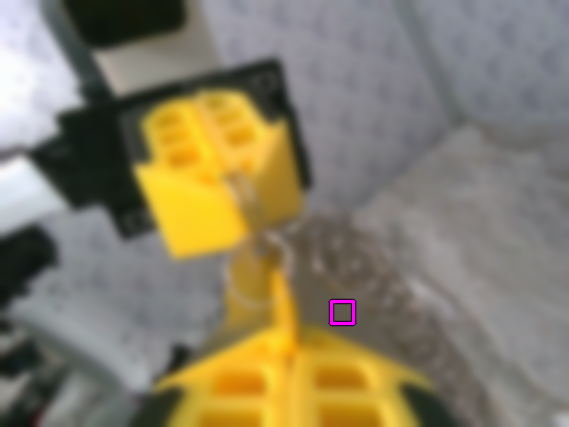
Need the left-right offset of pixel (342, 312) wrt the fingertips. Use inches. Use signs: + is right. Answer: +0.6
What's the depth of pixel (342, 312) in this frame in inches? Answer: 4.1
